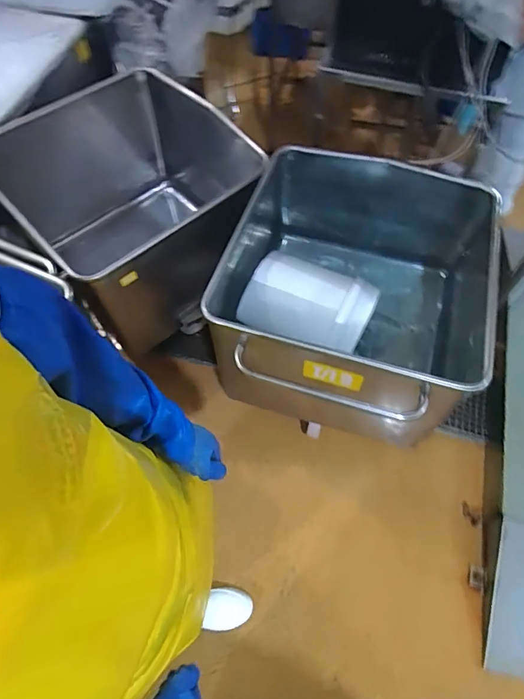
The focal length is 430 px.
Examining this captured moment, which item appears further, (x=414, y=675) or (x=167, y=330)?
(x=167, y=330)

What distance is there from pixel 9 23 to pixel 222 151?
35.38 inches

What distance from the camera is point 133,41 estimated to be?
1.57 m

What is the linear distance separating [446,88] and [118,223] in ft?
4.12

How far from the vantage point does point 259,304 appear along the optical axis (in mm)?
1128

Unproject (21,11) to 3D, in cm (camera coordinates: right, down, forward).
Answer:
(-90.3, -127.4, 162.2)

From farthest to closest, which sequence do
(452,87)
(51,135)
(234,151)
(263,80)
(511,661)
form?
(263,80), (234,151), (51,135), (511,661), (452,87)

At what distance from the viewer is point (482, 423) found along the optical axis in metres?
1.46

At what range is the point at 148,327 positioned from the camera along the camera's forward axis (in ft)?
4.87

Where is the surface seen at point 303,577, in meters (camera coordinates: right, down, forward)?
(0.126, 0.682, 1.279)

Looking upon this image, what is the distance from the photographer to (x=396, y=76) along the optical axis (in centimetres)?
107.3

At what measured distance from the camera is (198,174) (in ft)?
5.64

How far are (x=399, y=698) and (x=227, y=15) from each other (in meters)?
2.61

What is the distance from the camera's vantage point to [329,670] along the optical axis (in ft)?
3.82

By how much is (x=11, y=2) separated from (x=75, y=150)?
0.86 metres

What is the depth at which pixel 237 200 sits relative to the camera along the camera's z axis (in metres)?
1.19

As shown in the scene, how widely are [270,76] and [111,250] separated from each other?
1550 mm

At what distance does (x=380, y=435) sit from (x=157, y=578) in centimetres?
96.3

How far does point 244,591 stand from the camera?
125.7cm

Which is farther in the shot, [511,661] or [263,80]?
[263,80]

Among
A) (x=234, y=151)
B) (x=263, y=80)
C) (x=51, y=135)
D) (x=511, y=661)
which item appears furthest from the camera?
(x=263, y=80)

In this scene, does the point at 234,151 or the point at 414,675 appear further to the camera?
the point at 234,151

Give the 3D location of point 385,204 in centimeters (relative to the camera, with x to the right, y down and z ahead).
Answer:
(38.7, -45.4, 132.2)
